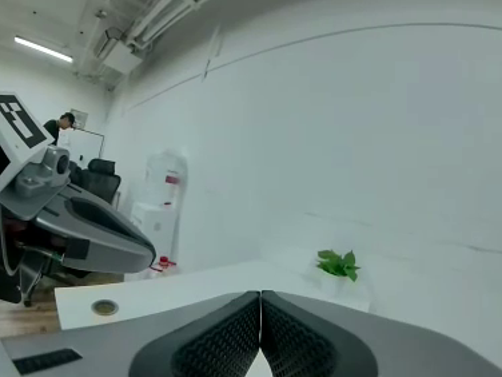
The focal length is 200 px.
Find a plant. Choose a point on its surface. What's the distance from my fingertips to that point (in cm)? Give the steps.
Where the fingertips would meet: at (256, 283), depth ~ 10.7 cm
Plant: at (337, 265), depth ~ 75.7 cm
Ahead = object depth - fingertip depth = 75.7 - 10.7 = 65.0 cm
Right of the fingertips ~ 28.1 cm
Down from the fingertips ~ 25.4 cm
Straight-line distance = sqrt(ahead**2 + right**2 + down**2) = sqrt(65.0**2 + 28.1**2 + 25.4**2) = 75.2 cm
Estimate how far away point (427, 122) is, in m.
0.710
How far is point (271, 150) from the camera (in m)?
1.134
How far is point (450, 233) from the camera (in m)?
0.620
